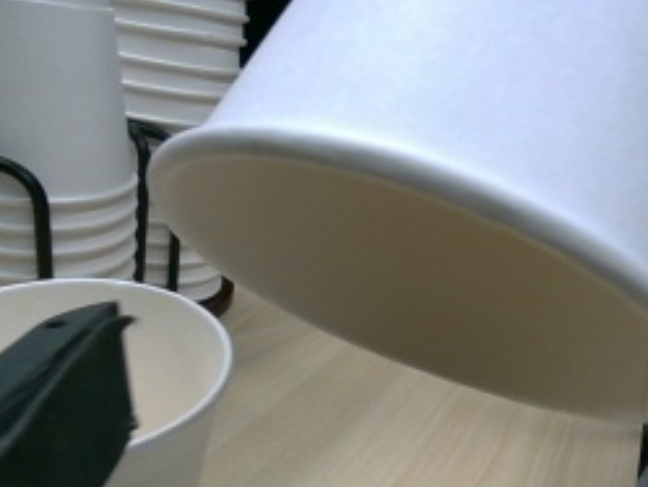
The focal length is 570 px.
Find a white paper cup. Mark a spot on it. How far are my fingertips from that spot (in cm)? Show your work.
Where the fingertips would meet: at (391, 319), depth ≈ 11.4 cm
White paper cup: at (32, 105), depth ≈ 22.3 cm
Forward = object depth - fingertip depth = 22.3 - 11.4 = 10.9 cm
Right of the fingertips ≈ -13.3 cm
Down from the fingertips ≈ -7.8 cm
Distance = √(forward² + right² + down²) = √(10.9² + (-13.3)² + (-7.8)²) = 18.9 cm
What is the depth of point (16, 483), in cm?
6.2
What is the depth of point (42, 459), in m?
0.068
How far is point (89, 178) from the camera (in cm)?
24.5
